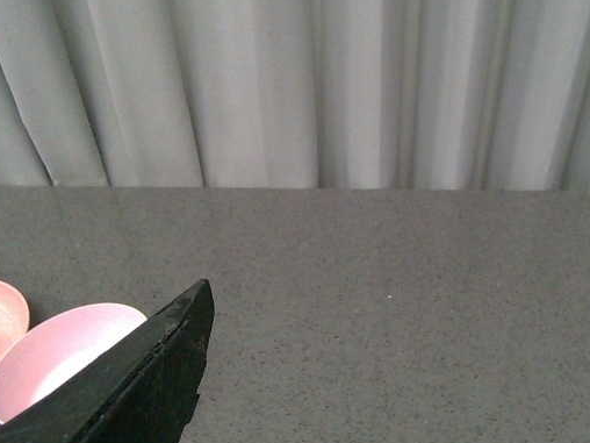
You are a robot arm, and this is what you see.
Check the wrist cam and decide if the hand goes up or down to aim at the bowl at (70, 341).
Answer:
down
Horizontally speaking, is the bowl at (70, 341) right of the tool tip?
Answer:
no
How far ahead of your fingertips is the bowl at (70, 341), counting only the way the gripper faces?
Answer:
21.6 centimeters
